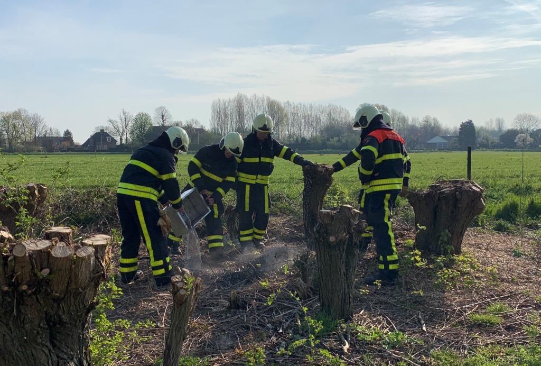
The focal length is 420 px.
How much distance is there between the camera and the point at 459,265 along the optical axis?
19.5 ft

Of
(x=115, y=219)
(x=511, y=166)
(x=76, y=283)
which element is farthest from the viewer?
(x=511, y=166)

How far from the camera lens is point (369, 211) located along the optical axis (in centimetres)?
610

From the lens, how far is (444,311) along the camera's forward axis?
4.81 meters

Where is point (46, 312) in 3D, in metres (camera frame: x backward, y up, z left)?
(-2.76, -0.84, 1.46)

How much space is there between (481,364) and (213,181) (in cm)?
495

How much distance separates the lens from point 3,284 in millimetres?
2621

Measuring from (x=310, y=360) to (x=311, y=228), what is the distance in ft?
11.5

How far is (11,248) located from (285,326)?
2.59m

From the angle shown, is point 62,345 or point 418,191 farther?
point 418,191

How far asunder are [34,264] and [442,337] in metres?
3.68

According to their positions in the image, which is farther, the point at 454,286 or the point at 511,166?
the point at 511,166

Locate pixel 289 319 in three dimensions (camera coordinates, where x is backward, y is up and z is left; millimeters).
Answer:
(-4375, -1416, -200)

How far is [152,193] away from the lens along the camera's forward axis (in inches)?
223

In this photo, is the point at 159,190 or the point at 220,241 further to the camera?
the point at 220,241

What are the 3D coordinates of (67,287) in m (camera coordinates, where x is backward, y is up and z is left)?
(-2.74, -0.68, 1.32)

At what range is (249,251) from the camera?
752 cm

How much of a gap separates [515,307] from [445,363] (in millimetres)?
1845

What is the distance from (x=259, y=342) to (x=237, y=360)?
37 cm

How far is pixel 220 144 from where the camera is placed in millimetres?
7191

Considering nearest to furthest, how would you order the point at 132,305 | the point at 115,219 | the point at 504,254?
the point at 132,305 < the point at 504,254 < the point at 115,219

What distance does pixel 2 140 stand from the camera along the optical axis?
6028 cm

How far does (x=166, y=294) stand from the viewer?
5336 millimetres
